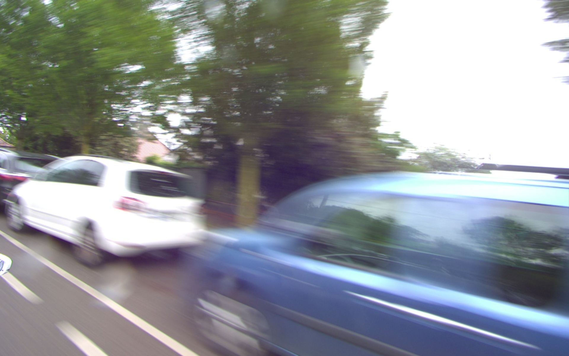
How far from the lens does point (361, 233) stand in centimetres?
358

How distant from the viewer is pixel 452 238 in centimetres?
175

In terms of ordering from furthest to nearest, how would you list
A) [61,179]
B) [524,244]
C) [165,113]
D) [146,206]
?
[165,113] → [61,179] → [146,206] → [524,244]

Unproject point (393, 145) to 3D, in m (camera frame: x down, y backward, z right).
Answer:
(-1.15, -8.63, 3.19)

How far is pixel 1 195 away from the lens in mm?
6327

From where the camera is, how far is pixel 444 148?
1161 inches

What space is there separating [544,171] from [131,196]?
4.53m

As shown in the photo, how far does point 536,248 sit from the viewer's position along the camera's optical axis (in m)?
1.57

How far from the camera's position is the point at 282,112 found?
5.85 m

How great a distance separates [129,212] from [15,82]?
1307 cm

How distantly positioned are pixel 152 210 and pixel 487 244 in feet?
13.6

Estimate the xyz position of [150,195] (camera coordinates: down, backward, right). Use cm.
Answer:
(14, -444, -206)

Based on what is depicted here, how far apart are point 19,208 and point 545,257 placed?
7.52 metres

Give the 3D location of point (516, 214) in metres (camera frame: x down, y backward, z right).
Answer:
(0.16, -1.64, 1.29)

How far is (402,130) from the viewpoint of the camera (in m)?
8.66

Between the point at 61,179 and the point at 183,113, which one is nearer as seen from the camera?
the point at 61,179

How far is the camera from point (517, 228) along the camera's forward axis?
163cm

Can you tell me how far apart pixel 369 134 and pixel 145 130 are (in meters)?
8.49

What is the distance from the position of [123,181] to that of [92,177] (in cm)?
67

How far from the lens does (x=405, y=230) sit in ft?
6.32

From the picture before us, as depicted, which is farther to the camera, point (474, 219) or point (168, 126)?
point (168, 126)

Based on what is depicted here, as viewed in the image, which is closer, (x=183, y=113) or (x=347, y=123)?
(x=347, y=123)

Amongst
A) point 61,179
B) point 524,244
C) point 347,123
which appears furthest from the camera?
point 347,123
